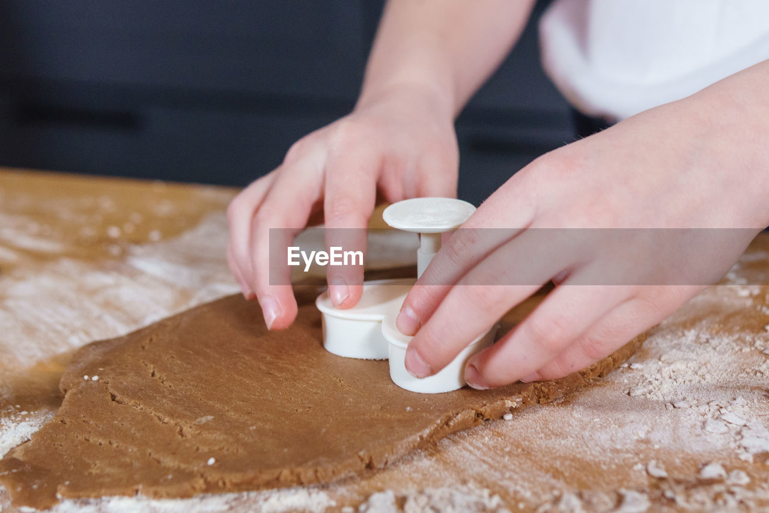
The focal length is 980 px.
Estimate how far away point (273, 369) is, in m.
0.39
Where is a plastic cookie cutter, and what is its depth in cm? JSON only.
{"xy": [390, 295], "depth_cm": 40.3}
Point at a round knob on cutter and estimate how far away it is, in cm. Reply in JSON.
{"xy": [428, 222], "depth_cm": 36.3}
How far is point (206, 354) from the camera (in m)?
0.40
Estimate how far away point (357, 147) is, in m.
0.43
